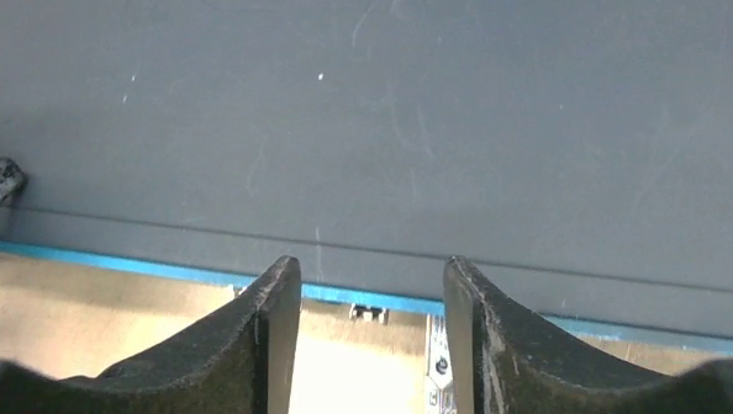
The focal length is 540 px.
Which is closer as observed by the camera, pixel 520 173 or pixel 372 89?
pixel 520 173

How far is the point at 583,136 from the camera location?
0.199m

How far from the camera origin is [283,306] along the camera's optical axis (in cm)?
11.9

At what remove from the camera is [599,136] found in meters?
0.198

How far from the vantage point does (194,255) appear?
218 millimetres

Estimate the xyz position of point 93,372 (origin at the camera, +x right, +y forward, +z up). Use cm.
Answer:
(-13.2, 25.9, -8.0)

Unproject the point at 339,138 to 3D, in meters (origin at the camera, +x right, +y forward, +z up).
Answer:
(-0.011, 0.218, 0.028)

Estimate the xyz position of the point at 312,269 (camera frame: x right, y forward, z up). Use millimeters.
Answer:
(-21, 207, -24)

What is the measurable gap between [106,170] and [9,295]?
0.105 metres

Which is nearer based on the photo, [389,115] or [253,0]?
[389,115]

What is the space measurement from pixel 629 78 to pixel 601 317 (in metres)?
0.091

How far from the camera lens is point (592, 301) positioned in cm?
18.5

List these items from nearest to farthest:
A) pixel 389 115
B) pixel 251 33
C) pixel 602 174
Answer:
pixel 602 174 → pixel 389 115 → pixel 251 33

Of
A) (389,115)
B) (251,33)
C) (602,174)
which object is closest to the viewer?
(602,174)

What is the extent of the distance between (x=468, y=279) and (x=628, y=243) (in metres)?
0.097

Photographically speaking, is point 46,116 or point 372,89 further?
point 46,116

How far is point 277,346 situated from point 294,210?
10.8cm

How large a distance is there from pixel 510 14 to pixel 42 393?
0.708ft

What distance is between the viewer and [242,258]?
21.4cm

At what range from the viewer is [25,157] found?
0.247 metres

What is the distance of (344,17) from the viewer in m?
0.232

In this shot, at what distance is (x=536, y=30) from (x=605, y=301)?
0.109 m

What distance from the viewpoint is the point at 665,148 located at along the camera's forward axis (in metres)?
0.192
